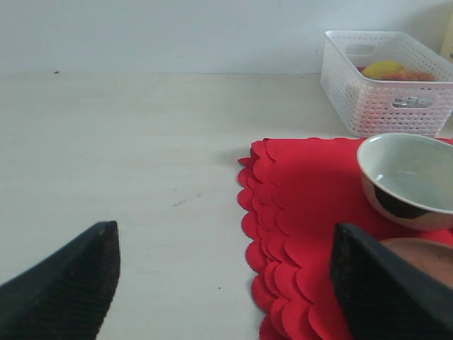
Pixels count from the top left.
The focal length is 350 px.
(1) Of the bowl at (x=406, y=168) and the white perforated basket at (x=371, y=108), which is closer to the fingertips on the gripper?
A) the white perforated basket
B) the bowl
Solution: B
(2) In the frame, are the jaws right or left of the red cloth at (x=301, y=183)?
A) right
B) left
Solution: B
(3) Down or up in the picture: which way must the red cloth at (x=301, y=183) go to end up at the white perforated basket at (x=371, y=108)?
A) up
B) down
Solution: A
